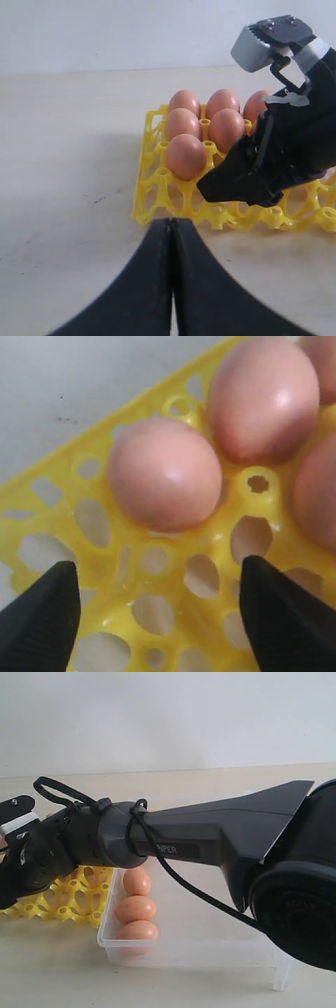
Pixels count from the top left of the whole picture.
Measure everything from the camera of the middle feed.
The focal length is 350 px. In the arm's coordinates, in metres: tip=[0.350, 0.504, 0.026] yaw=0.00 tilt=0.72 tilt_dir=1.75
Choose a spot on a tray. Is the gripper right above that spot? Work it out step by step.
Tray: at (141, 616)
Going straight down, the gripper lands at: (171, 593)
Offset right in the image ≈ -0.013 m
Offset up in the image ≈ -0.011 m
Image right, in the arm's axes = (cos(yaw), sin(yaw)) = (cos(0.00), sin(0.00)) = (1.000, 0.000)
Image up, in the arm's axes = (-sin(yaw), cos(yaw)) = (0.000, 1.000)
Move = offset right · image right + offset up · image up = -0.013 · (1.000, 0.000) + (-0.011) · (0.000, 1.000) = (-0.013, -0.011) m
Target = tip + move = (0.350, 0.504) + (-0.013, -0.011) = (0.337, 0.493) m
Length of the move = √((-0.013)² + (-0.011)²) = 0.017 m
Lined up (within 0.02 m)? 0.017 < 0.02, so yes
